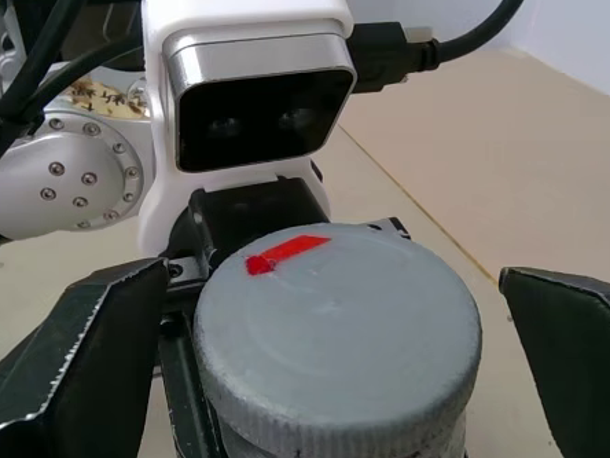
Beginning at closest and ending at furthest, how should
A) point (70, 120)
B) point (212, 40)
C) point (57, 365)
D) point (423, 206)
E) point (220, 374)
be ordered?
1. point (57, 365)
2. point (220, 374)
3. point (212, 40)
4. point (70, 120)
5. point (423, 206)

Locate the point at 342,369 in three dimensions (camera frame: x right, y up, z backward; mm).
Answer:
(6, -21, -83)

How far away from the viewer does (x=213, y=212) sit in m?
0.151

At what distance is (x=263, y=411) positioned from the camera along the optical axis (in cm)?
7.7

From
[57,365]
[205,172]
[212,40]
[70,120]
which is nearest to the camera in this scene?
[57,365]

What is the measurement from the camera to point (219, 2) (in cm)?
11.7

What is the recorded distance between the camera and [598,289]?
0.255ft

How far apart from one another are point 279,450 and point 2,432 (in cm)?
3.8

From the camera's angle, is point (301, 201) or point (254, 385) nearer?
point (254, 385)

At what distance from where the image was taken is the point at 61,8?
127 mm

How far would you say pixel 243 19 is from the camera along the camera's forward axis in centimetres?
11.7

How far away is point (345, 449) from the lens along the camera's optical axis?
0.076 m

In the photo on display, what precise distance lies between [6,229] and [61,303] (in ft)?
0.562

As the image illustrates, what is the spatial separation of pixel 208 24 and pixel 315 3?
2.5cm

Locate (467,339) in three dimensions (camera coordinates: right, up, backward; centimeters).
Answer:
(2.6, -1.8, -8.9)

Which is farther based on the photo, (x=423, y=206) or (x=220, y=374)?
(x=423, y=206)

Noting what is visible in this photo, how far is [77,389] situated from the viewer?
0.201 feet

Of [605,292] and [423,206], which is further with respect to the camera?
[423,206]

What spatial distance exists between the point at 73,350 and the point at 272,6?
86 millimetres

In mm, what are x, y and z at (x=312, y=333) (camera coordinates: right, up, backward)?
(1, -17, -89)

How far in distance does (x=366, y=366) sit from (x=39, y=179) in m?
0.168

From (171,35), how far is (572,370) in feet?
0.330

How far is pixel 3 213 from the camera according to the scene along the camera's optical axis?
21.2 centimetres
